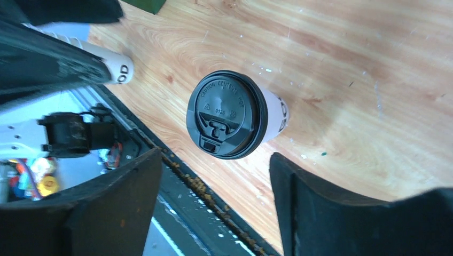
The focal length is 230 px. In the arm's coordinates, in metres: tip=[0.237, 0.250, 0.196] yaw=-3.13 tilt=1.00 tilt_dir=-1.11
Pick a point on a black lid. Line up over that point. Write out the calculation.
Black lid: at (227, 108)
Spot straight below the gripper: (299, 138)
Error right in the image ≈ -0.034 m
Error up in the image ≈ 0.035 m
Image right, in the arm's axes = (cos(yaw), sin(yaw)) = (cos(-3.13), sin(-3.13)) = (-1.000, -0.012)
Image up, in the arm's axes = (-sin(yaw), cos(yaw)) = (0.012, -1.000)
Move = error right × image right + error up × image up = -0.034 × (-1.000, -0.012) + 0.035 × (0.012, -1.000) = (0.034, -0.035) m
Goal = tip + move = (0.237, 0.250) + (0.034, -0.035) = (0.271, 0.215) m
Distance to move = √(0.034² + (-0.035)²) = 0.049 m
Lined up before the move (within 0.02 m)? 0.049 ≥ 0.02, so no
